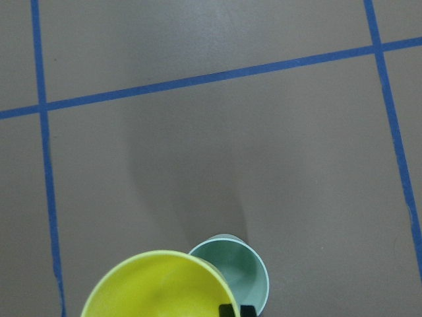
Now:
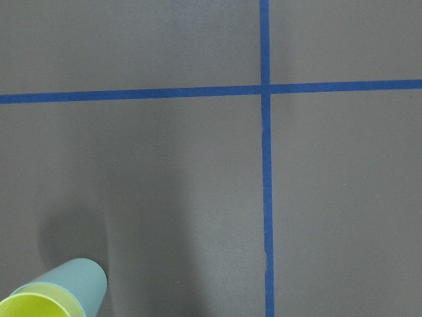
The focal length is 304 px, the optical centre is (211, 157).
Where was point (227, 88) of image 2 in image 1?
[341, 53]
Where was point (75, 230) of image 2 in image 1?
[212, 206]
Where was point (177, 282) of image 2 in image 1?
[321, 248]
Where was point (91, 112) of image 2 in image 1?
[215, 91]
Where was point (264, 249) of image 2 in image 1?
[405, 203]
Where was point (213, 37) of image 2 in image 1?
[321, 9]
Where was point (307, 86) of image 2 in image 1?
[416, 40]
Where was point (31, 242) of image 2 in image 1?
[169, 224]
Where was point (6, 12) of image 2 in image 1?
[130, 14]
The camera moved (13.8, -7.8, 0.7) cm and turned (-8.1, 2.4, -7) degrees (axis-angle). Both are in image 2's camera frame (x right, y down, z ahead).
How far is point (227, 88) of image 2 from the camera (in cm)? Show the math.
Same point in image 1: (341, 53)
Lens distortion: small
Corrected for the turn = (341, 53) rotated by (8.1, -2.4, 7) degrees = (348, 22)
Disparity in x = 348 - 227 = 121 px
Pixels from centre = 348 - 211 = 137 px
Depth = (focal length * move right - pixels from centre * move ahead) / disparity = (304 * 13.8 - 137 * 0.7) / 121 = (4195.2 - 95.9) / 121 = 4099.3 / 121 = 33.9 cm
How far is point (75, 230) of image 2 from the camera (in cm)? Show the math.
Same point in image 1: (212, 206)
Lens distortion: small
Corrected for the turn = (212, 206) rotated by (8.1, -2.4, 7) degrees = (196, 162)
Disparity in x = 196 - 75 = 121 px
Pixels from centre = 196 - 211 = -15 px
Depth = (focal length * move right - pixels from centre * move ahead) / disparity = (304 * 13.8 - (-15) * 0.7) / 121 = (4195.2 - (-10.5)) / 121 = 4205.7 / 121 = 34.8 cm
